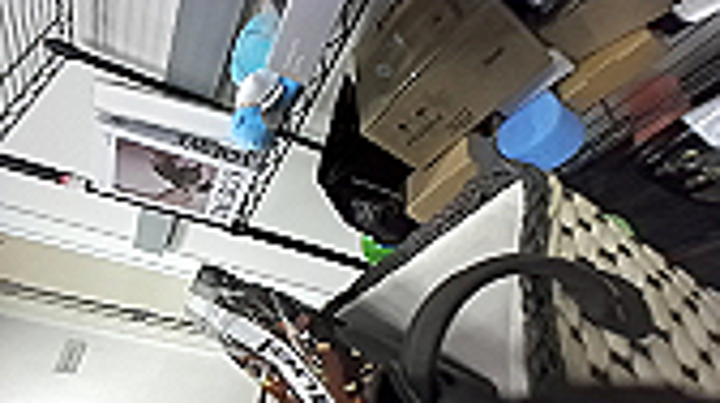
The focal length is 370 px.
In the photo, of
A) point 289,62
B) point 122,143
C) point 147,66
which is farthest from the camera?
point 147,66

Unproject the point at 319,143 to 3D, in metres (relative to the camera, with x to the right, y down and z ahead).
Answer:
(-0.084, -0.170, 1.039)

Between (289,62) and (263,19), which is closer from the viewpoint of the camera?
(289,62)

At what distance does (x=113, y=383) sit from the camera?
2459mm

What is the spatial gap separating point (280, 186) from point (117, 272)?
66.54 inches

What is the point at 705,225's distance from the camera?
880mm

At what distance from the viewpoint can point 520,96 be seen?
0.609 meters

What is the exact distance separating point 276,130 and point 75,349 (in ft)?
9.027

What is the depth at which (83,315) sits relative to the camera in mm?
2486

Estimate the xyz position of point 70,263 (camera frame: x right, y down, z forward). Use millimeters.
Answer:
(-1731, 365, 2311)

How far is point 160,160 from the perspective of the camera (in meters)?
0.658

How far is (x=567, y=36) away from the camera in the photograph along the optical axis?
540 mm

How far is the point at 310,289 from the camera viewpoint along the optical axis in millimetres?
1909

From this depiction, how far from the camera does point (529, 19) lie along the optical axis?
537 millimetres

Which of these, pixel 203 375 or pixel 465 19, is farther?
pixel 203 375

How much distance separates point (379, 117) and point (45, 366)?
2888mm

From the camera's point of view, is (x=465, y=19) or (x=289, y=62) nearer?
(x=289, y=62)

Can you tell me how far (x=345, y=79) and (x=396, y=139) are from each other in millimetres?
210

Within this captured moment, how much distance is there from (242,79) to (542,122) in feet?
1.501

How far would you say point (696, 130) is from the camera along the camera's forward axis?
1.826ft

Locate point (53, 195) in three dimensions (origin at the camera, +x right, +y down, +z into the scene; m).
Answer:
(-1.085, -0.036, 1.363)

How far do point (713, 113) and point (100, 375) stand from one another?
3.147m

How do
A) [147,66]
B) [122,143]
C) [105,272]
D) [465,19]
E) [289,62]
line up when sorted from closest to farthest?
[289,62] → [465,19] → [122,143] → [147,66] → [105,272]
